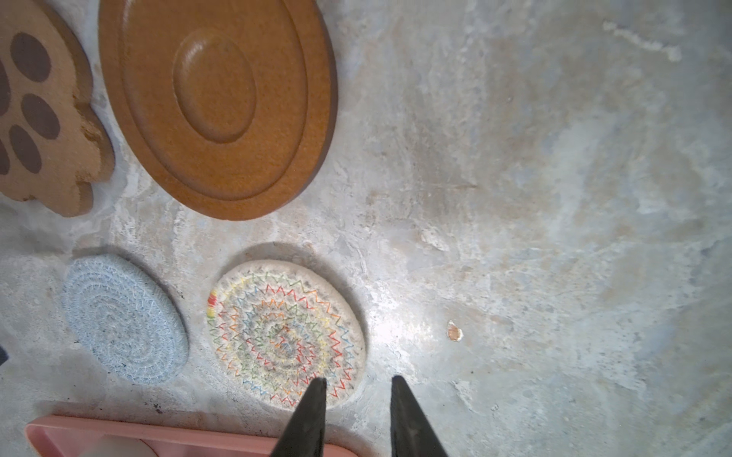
Measured in 3D, the distance from the spot at <331, 184> to the spot at <127, 54> is 105 millimetres.
The distance from the spot at <597, 368> to the spot at <199, 302> is 231 millimetres.
The distance between the lens and the spot at <386, 65> is 104 millimetres.
Looking through the camera, the spot at <54, 396> is about 262 millimetres away.
The 3D distance between the spot at <386, 65> and the spot at <556, 203> comes to 89 millimetres.
